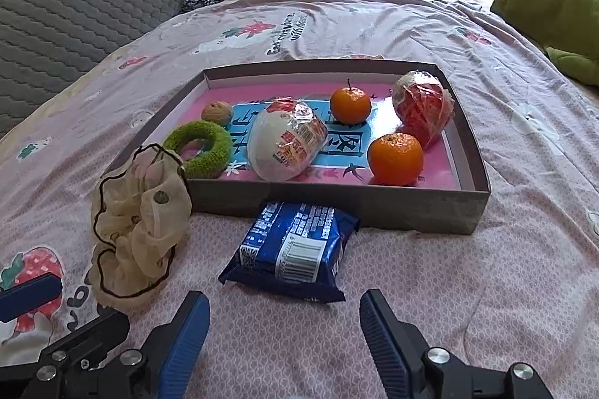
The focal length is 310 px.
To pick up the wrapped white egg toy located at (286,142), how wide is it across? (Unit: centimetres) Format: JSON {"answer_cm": 5.0}
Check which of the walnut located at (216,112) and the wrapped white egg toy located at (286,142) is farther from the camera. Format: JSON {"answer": "walnut"}
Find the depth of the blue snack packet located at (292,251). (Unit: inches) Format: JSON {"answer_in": 6.2}
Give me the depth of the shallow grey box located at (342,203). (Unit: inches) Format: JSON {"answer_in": 7.3}
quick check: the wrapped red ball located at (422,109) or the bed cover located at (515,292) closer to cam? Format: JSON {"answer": "bed cover"}
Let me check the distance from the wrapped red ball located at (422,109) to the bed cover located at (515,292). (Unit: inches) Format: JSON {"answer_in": 6.0}
